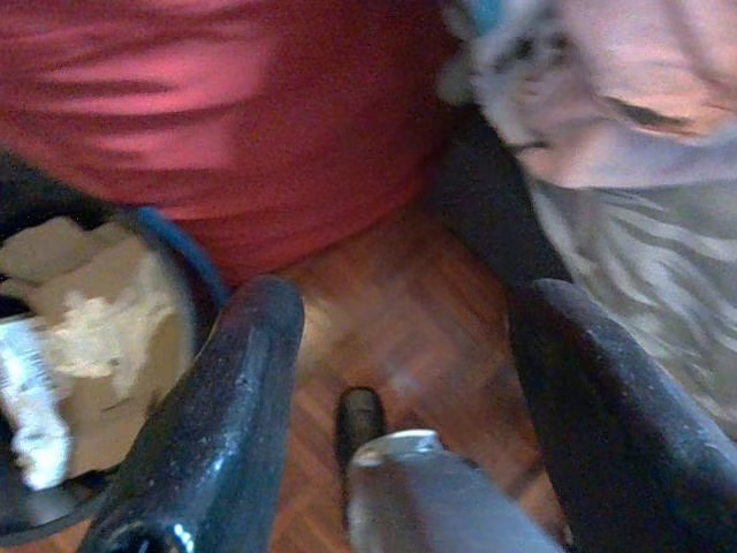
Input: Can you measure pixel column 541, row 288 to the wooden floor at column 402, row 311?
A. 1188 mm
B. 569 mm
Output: B
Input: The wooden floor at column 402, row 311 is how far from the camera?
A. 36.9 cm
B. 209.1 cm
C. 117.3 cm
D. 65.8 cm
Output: D
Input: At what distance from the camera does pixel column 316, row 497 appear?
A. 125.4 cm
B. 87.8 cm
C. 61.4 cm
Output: C
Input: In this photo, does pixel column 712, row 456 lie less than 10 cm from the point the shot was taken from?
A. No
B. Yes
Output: B
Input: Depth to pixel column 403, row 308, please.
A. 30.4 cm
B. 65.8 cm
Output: B
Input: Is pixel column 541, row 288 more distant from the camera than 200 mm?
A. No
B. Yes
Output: A
